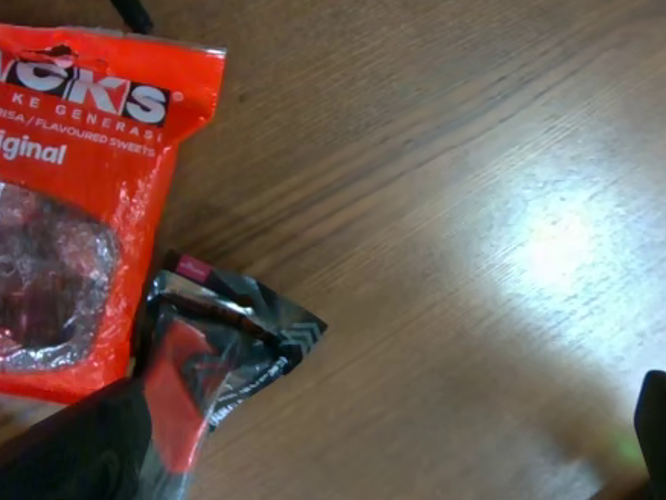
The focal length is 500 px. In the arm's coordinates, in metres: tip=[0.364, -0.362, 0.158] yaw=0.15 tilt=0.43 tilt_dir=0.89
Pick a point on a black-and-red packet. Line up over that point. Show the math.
Black-and-red packet: pixel (220, 339)
Where the gripper would land: (288, 241)
Error right in the image ≈ -0.035 m
Error up in the image ≈ -0.042 m
Image right, in the arm's axes = (cos(yaw), sin(yaw)) = (cos(0.15), sin(0.15)) = (0.989, 0.149)
Image up, in the arm's axes = (-sin(yaw), cos(yaw)) = (-0.149, 0.989)
Move = error right · image right + error up · image up = -0.035 · (0.989, 0.149) + (-0.042) · (-0.149, 0.989) = (-0.028, -0.047) m
Target = tip + move = (0.364, -0.362) + (-0.028, -0.047) = (0.336, -0.409) m
Distance to move = √((-0.028)² + (-0.047)²) = 0.055 m
Lined up already (within 0.02 m)? 0.055 ≥ 0.02, so no
